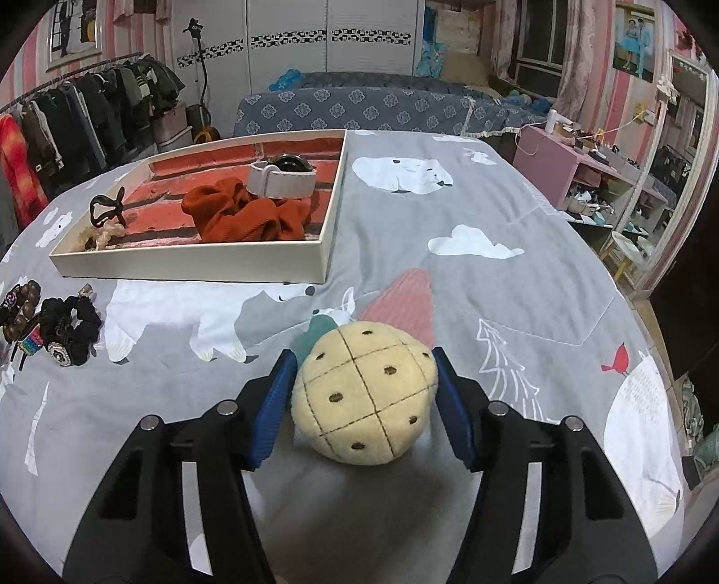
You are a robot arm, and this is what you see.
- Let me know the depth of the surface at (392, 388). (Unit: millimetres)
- 90 mm.
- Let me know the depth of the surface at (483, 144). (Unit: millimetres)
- 387 mm.
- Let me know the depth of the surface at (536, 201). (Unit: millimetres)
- 251 mm.
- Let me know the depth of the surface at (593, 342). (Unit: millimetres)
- 134 mm.
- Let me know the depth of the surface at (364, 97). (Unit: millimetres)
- 1187 mm.
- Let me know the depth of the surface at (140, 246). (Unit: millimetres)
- 207 mm.
